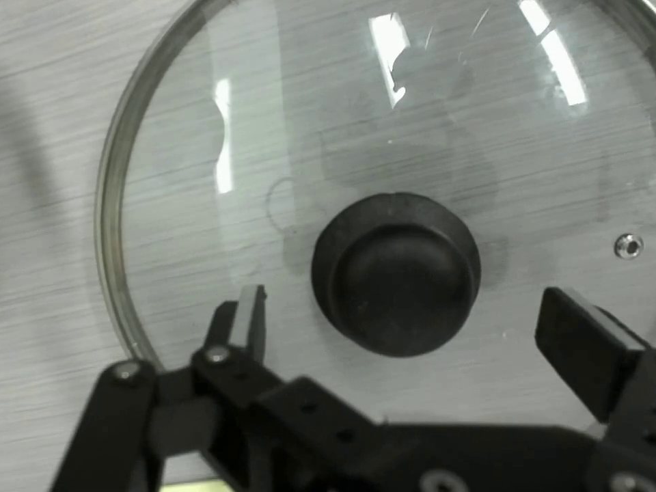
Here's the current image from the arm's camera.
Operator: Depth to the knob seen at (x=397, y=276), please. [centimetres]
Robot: 16.9 cm
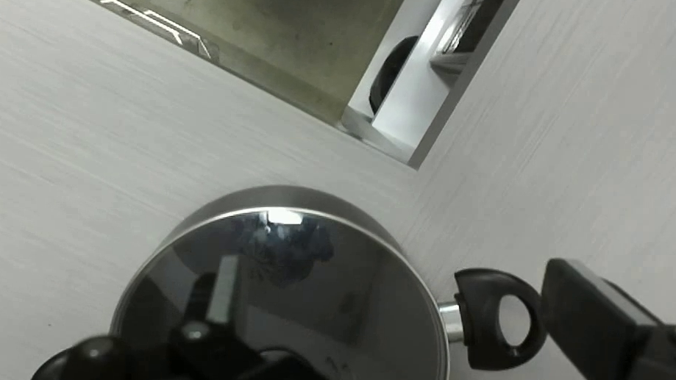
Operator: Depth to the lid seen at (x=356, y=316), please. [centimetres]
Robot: 38.2 cm
